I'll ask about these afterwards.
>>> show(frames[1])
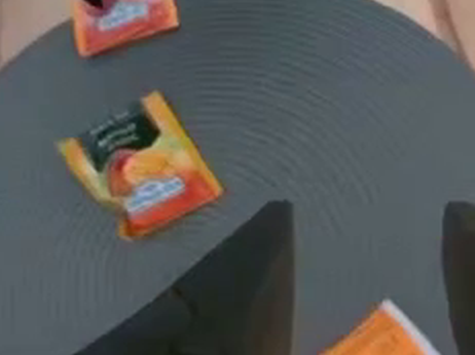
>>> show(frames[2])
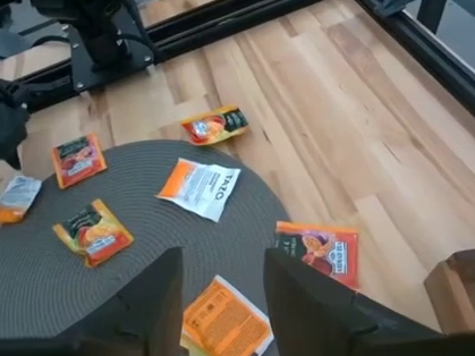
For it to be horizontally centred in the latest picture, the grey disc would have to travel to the right.
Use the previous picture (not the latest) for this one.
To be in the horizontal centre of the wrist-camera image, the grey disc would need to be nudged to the left.
